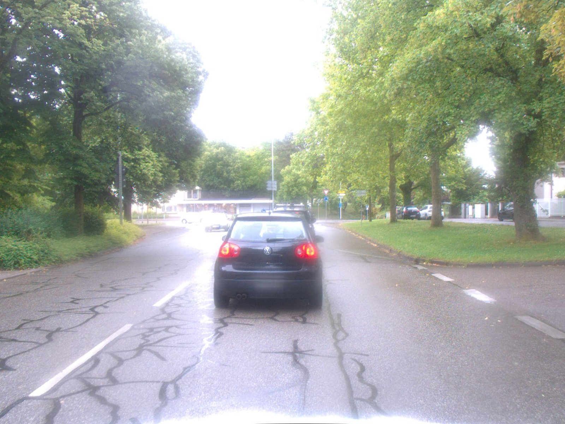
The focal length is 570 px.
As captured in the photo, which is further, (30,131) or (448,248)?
(30,131)

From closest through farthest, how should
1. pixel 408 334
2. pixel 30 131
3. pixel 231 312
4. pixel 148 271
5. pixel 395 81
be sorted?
pixel 408 334, pixel 231 312, pixel 148 271, pixel 395 81, pixel 30 131

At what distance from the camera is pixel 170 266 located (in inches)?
628

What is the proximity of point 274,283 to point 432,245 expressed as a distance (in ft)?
45.9

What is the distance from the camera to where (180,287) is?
11.4 m

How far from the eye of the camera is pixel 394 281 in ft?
41.7

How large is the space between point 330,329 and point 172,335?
206 cm

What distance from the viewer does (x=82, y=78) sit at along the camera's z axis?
83.6 ft

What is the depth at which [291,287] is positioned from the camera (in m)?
8.40

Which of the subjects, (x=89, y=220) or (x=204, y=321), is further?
(x=89, y=220)

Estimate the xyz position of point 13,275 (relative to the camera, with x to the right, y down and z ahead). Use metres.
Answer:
(-7.00, 1.56, 15.06)

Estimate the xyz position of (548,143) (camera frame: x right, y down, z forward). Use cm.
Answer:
(1097, -271, 2321)

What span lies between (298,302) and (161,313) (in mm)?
2059

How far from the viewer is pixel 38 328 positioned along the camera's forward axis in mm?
7679

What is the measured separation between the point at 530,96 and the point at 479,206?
46.6 m

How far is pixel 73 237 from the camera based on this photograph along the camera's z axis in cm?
2243

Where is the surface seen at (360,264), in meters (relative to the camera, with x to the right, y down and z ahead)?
(2.27, 1.45, 16.66)

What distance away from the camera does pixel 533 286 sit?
36.1ft

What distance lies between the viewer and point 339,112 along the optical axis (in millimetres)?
31336

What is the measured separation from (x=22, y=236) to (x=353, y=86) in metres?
18.8

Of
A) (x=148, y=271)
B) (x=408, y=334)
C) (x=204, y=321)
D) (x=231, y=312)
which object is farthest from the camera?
(x=148, y=271)

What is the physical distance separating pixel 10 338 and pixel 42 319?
50.6 inches

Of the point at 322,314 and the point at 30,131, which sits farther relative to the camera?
the point at 30,131
